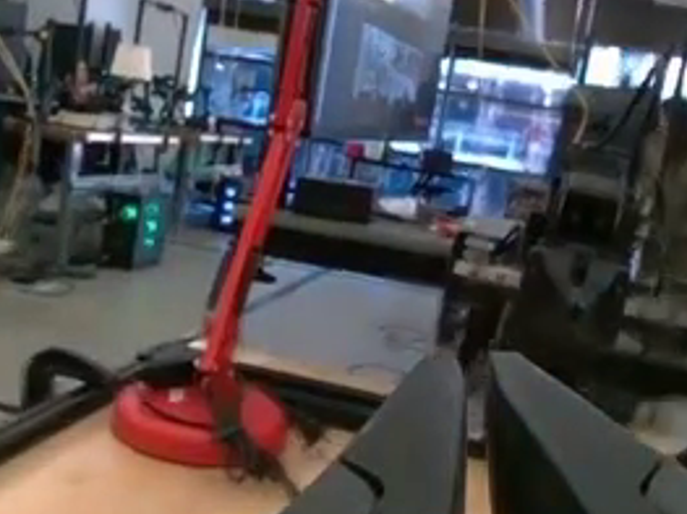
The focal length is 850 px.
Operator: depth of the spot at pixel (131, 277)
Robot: 510.7 cm
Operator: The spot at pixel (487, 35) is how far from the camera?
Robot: 432.6 cm
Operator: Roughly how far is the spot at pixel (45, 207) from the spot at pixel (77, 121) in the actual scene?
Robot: 53.5 cm
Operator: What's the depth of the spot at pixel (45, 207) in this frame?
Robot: 488.5 cm
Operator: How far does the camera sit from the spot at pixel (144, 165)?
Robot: 538.1 cm
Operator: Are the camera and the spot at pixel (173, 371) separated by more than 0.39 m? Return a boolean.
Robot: True
